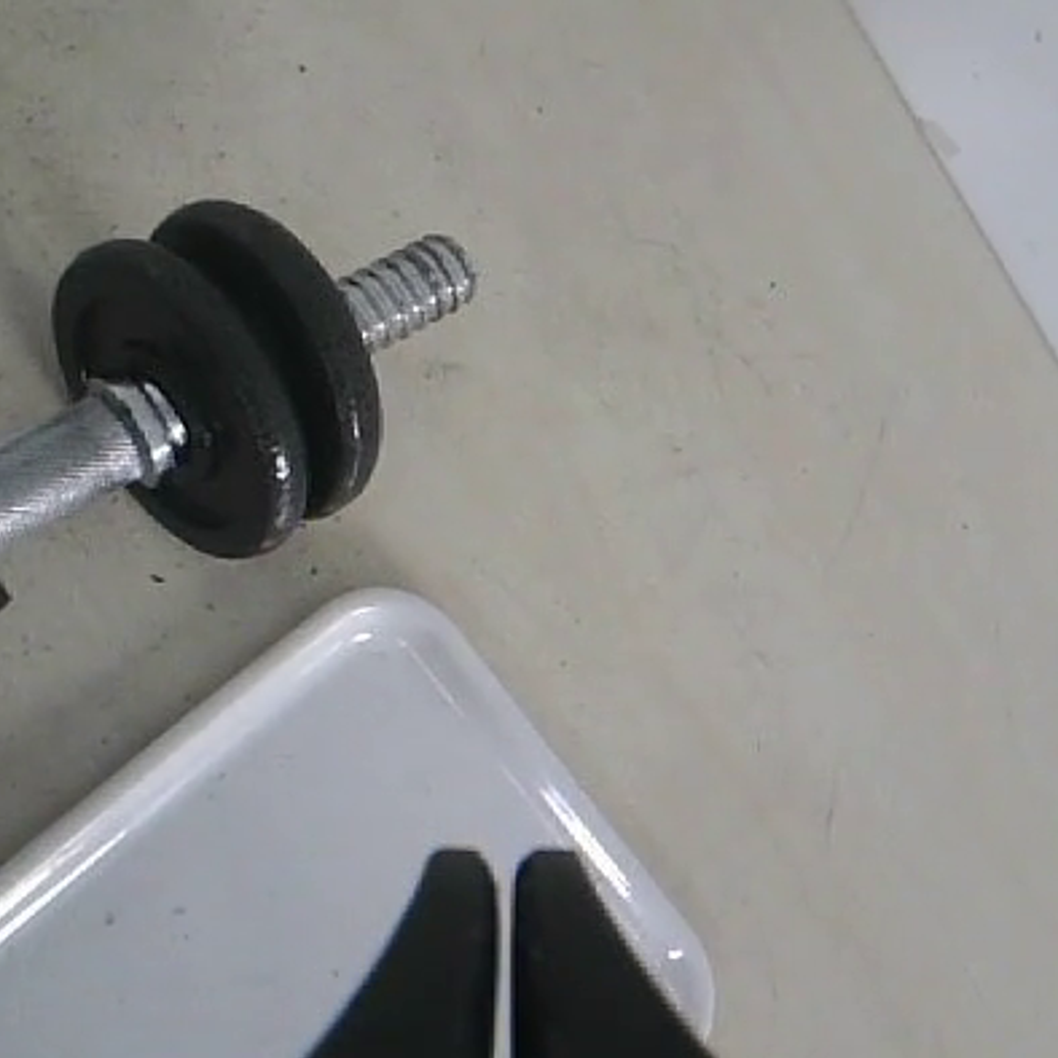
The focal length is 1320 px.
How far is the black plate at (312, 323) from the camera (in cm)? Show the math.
True size ≈ 7.2 cm
Edges: (215, 201), (367, 480)
Size in the image = √((367 − 215)² + (480 − 201)²) = 318 px
Distance from the camera = focal length × true size / size in the image = 1320 × 7.2 / 318 = 29.9 cm
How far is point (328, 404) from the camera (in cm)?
29.5
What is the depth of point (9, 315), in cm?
39.1
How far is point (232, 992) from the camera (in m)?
0.389
